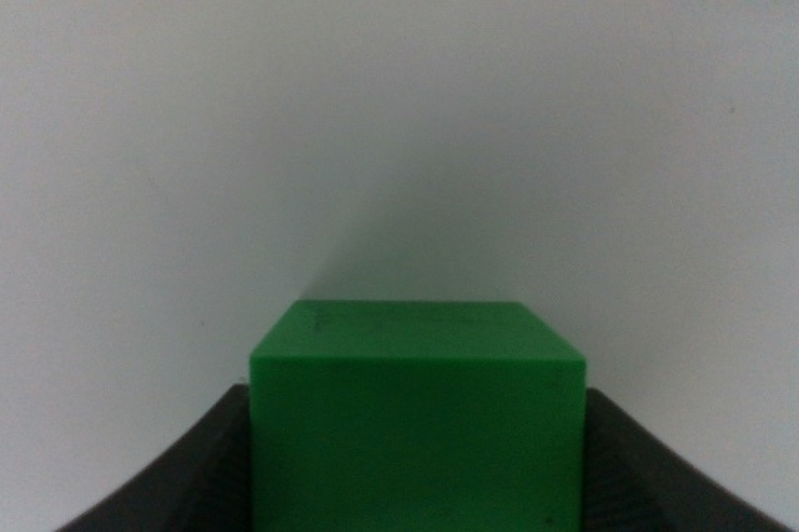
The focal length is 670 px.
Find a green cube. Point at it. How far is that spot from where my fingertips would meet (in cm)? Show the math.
Where the fingertips would meet: at (411, 442), depth ≈ 11.9 cm
Green cube: at (419, 396), depth ≈ 10.4 cm
Ahead = object depth - fingertip depth = 10.4 - 11.9 = -1.5 cm
Right of the fingertips ≈ 0.0 cm
Down from the fingertips ≈ -1.1 cm
Straight-line distance = √(ahead² + right² + down²) = √((-1.5)² + 0.0² + (-1.1)²) = 1.9 cm
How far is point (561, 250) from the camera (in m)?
0.144
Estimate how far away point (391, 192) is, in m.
0.144
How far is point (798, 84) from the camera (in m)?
0.139
